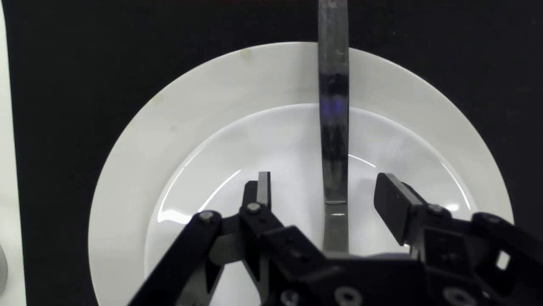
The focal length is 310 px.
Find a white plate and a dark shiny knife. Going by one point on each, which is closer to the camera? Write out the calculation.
White plate: pixel (123, 187), depth ≈ 17.9 cm
Dark shiny knife: pixel (334, 127), depth ≈ 15.6 cm
Comparison: 15.6 < 17.9
Closer: dark shiny knife
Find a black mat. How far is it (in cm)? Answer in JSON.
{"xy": [55, 127], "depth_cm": 19.6}
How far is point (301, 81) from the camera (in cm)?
16.4
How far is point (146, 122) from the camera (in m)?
0.171
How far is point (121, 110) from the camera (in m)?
0.192
